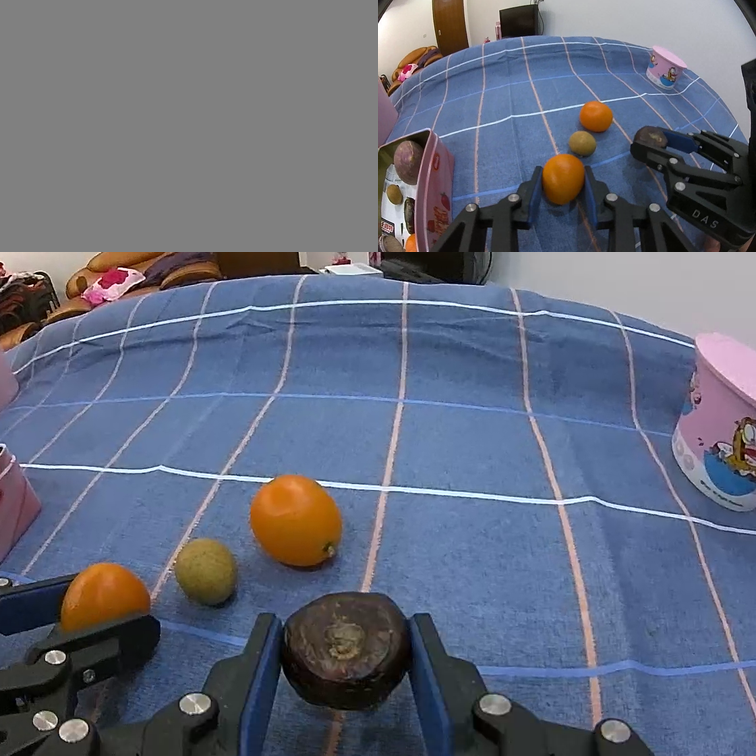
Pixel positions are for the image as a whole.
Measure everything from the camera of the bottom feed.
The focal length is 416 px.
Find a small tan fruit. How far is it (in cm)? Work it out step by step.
Pixel: (206, 572)
Edges: (206, 538), (206, 606)
Size in pixels = 606 - 538 = 68 px
Real size ≈ 2.7 cm
Distance from the camera = focal length · real size / size in pixels = 416 · 2.7 / 68 = 16.5 cm
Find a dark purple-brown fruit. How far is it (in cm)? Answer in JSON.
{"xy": [346, 651], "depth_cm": 10.5}
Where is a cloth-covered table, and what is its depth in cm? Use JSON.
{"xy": [471, 391], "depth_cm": 27.0}
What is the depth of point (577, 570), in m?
0.16
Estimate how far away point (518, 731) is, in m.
0.07
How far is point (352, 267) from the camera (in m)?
1.91
